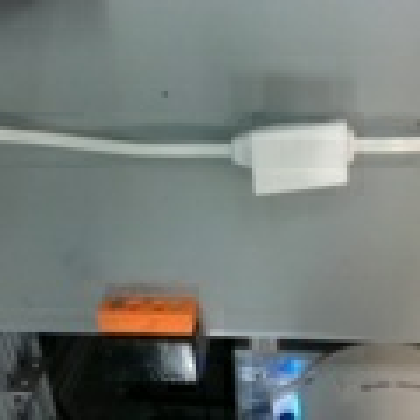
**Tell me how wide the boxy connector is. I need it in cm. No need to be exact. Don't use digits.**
Three centimetres

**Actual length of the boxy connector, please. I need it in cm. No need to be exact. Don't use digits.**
Five centimetres

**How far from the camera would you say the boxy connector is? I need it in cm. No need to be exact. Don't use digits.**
Twenty-four centimetres

